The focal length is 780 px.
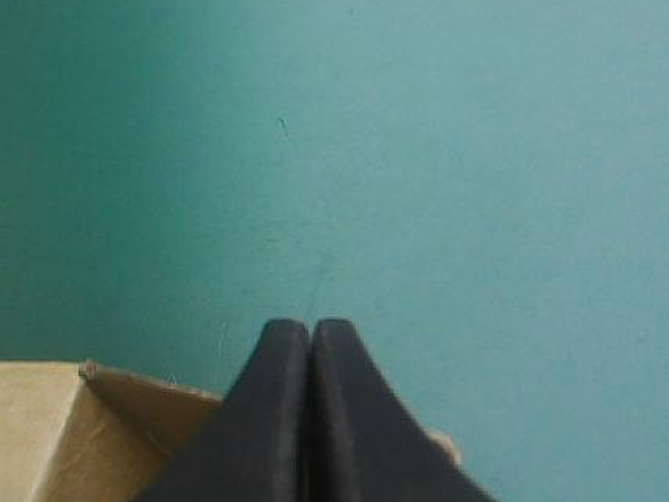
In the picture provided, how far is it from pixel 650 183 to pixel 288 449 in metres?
0.38

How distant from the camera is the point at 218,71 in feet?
1.55

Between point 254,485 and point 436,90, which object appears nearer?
point 254,485

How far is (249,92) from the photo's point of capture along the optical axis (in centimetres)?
46.5

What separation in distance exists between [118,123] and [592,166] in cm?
27.5

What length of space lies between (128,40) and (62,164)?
3.78 inches

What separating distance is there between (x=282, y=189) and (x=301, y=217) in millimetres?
21

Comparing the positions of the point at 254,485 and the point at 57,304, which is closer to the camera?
the point at 254,485

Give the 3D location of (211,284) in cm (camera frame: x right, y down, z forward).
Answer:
(-6.6, 1.8, 41.8)

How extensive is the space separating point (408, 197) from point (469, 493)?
354mm

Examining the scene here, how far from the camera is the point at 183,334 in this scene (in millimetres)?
409

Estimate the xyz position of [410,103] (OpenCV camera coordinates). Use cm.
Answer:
(4.4, -8.7, 45.1)

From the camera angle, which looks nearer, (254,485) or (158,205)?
(254,485)

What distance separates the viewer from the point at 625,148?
1.397 ft

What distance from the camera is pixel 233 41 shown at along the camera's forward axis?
481 mm

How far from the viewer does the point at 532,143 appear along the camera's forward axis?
0.43 m

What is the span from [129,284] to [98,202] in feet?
0.19

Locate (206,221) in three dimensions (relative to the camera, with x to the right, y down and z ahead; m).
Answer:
(-0.071, -0.017, 0.432)

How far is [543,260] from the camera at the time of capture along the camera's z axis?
0.41m

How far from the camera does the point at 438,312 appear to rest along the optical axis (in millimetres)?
401

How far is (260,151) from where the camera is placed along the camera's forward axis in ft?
1.46
